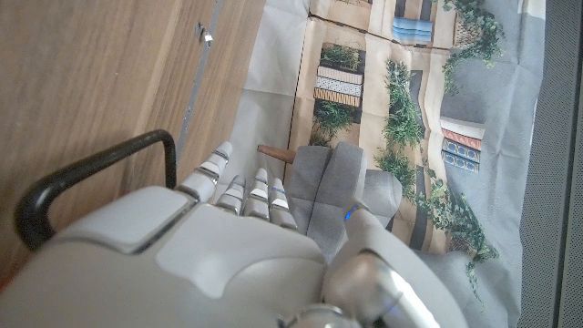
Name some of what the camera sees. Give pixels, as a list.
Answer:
- black cable [90,169]

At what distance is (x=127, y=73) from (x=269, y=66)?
430 mm

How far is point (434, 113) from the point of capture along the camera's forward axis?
1.907 ft

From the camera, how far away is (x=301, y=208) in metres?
0.524

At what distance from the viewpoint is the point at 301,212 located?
524 millimetres

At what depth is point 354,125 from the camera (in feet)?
1.705

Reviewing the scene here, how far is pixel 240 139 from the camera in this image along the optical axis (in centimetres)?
51.6

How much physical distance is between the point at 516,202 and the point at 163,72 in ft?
2.964

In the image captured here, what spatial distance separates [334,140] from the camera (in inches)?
19.94

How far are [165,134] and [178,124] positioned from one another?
0.305ft

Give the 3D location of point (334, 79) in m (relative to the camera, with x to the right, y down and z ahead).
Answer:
(0.126, -0.219, 0.536)

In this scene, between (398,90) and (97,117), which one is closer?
(97,117)

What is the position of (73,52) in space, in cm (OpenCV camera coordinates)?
(-11.2, -5.6, 10.6)

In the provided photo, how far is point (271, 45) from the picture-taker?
0.534 meters

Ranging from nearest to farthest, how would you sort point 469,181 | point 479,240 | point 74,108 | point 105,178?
point 74,108 < point 105,178 < point 479,240 < point 469,181

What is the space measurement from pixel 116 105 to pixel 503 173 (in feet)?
2.893

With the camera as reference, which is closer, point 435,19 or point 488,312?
point 488,312

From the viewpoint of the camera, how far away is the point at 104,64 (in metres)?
0.125
